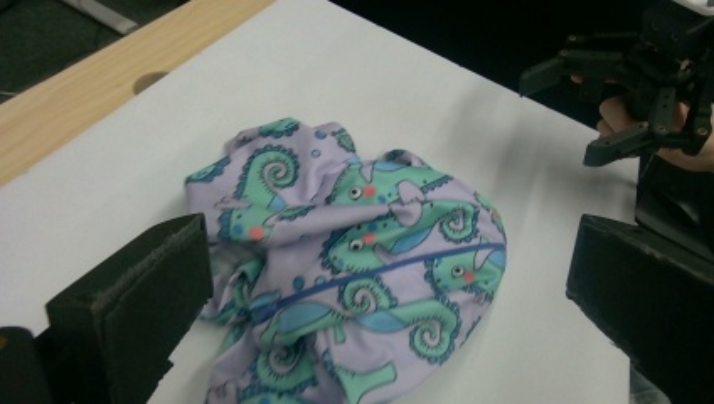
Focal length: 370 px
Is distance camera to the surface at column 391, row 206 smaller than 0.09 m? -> No
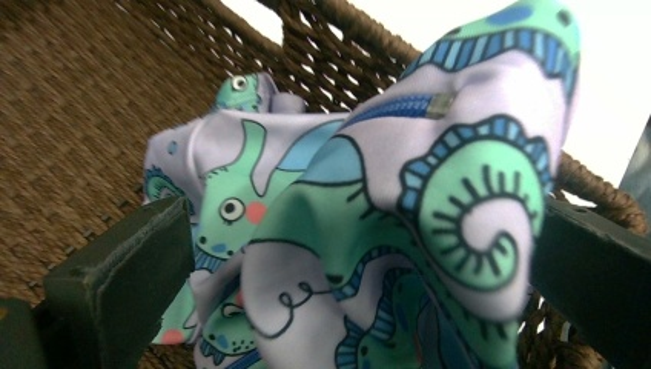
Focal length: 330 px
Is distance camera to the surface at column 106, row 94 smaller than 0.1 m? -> No
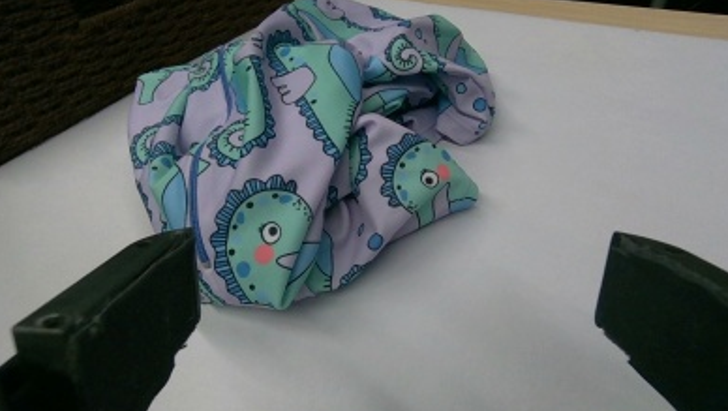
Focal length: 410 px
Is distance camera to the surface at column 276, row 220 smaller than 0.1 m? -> No
